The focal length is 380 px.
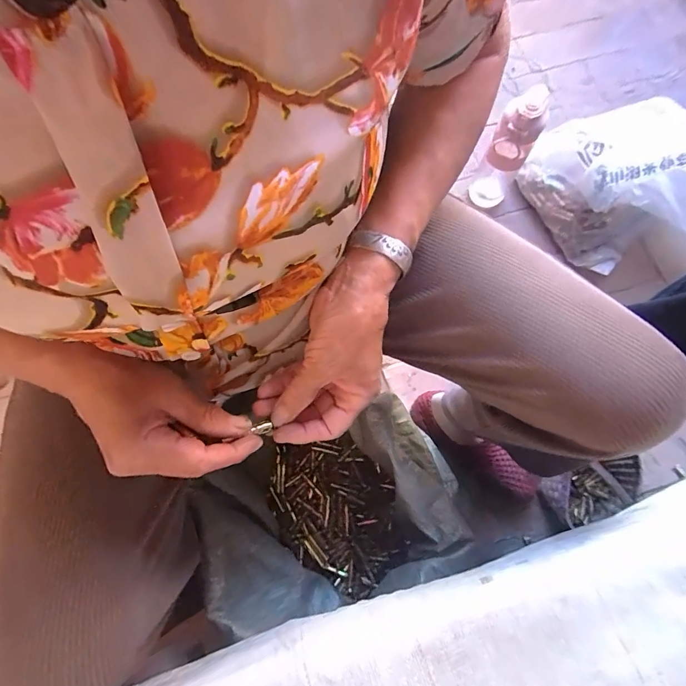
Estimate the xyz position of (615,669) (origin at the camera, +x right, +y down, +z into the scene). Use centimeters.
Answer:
(18.4, 22.1, 26.0)

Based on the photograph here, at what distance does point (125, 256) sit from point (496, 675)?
1.120ft

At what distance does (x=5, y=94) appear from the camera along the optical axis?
0.13m

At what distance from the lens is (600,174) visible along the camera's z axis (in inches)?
24.78

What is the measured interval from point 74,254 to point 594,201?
82.0cm

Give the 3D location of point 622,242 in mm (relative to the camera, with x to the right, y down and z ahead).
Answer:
(544, -195, 749)

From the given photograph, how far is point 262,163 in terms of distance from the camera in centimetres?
16.9

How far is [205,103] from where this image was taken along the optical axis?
0.497 feet

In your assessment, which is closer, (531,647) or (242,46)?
(242,46)

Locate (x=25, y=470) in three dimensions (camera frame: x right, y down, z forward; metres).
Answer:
(-0.255, 0.103, 0.309)

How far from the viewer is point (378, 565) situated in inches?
21.31

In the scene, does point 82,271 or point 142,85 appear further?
point 82,271

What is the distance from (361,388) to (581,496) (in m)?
0.57

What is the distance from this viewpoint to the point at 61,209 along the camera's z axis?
6.13 inches

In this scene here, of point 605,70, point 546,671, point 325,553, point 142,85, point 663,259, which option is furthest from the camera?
point 605,70

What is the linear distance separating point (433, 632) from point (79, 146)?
0.34 meters

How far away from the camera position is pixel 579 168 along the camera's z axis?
703 mm

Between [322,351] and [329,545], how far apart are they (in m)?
0.39

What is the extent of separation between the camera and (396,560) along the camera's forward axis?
543mm

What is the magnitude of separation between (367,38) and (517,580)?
13.75 inches

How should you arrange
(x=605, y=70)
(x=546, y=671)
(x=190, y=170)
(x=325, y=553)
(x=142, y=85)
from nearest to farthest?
(x=142, y=85) < (x=190, y=170) < (x=546, y=671) < (x=325, y=553) < (x=605, y=70)

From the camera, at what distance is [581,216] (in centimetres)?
73.7

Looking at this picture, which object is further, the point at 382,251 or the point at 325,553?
the point at 325,553
